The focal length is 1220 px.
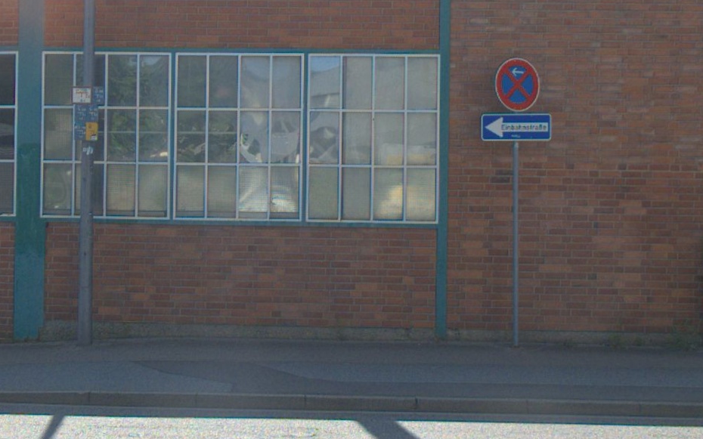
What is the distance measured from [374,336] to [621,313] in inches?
116

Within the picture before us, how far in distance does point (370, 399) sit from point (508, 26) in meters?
5.62

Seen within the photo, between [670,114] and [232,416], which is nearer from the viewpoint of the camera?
[232,416]

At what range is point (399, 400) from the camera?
36.9ft

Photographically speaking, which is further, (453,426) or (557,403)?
(557,403)

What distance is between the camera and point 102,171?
14749 mm

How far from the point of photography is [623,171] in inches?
594

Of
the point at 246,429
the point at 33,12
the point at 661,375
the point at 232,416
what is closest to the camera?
the point at 246,429

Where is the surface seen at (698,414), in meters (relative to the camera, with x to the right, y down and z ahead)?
(3.09, 1.66, 11.35)

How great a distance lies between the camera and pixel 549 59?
14944mm

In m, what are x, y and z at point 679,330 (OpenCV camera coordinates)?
(3.86, 1.25, 14.98)

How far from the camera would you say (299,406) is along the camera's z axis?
11.2 meters

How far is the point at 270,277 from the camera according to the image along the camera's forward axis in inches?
586

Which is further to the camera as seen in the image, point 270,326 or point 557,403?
point 270,326

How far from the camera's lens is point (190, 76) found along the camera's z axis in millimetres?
14793

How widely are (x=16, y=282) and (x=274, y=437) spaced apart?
6396 mm

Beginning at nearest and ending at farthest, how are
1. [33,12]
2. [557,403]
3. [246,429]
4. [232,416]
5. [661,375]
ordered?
[246,429], [232,416], [557,403], [661,375], [33,12]

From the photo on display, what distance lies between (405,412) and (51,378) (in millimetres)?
3607

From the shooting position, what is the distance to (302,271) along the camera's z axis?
586 inches

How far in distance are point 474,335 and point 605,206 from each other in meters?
2.15

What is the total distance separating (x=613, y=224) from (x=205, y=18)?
5479mm

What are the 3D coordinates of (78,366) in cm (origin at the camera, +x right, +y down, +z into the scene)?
(-290, 149, 1280)

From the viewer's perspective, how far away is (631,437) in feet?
32.9
